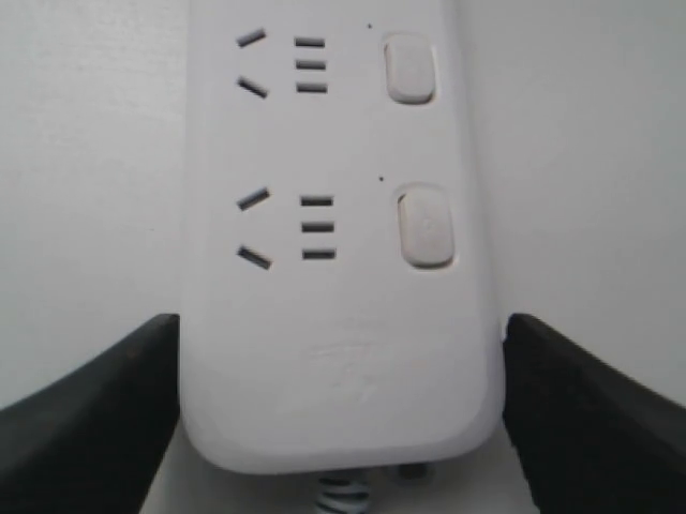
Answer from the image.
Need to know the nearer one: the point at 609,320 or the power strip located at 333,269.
power strip located at 333,269
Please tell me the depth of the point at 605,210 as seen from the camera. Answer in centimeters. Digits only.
16.5
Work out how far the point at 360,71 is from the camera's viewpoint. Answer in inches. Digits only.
5.3
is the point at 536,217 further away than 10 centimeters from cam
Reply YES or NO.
YES
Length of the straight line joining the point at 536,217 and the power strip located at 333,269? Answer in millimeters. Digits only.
75
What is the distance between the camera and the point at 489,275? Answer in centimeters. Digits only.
12.6
